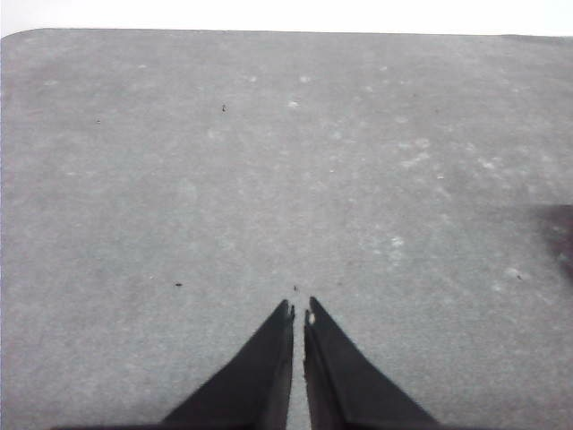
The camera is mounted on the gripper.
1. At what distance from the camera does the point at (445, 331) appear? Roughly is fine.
I'd say 24 centimeters.
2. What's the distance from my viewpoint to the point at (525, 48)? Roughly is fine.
The depth is 65 centimeters.
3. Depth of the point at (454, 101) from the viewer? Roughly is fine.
The camera is 48 centimeters from the point at (454, 101).
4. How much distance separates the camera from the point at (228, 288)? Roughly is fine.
26 centimeters or so.
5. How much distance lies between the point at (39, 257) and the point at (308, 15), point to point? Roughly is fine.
They're about 56 centimeters apart.
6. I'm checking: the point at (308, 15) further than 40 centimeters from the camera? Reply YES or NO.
YES.
